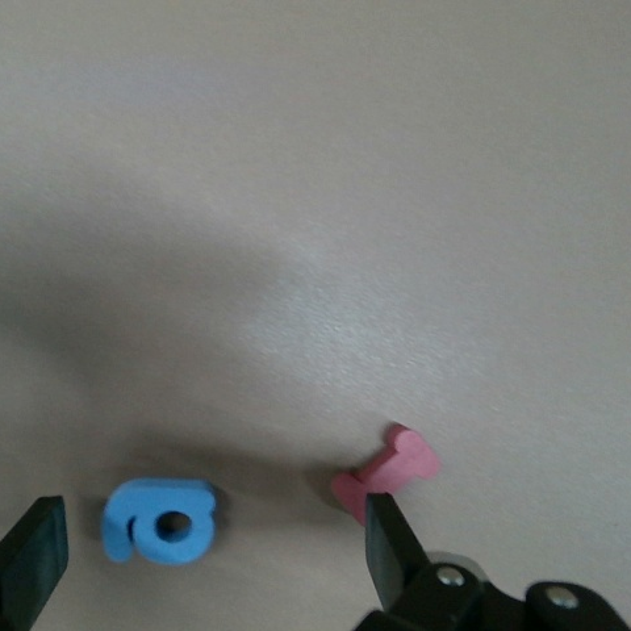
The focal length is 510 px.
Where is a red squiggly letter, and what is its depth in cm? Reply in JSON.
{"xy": [389, 472], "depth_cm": 15.6}
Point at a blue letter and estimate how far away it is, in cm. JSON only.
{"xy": [163, 522], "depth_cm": 15.8}
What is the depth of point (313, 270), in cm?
15.7
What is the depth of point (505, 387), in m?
0.165
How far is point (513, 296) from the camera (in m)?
0.164
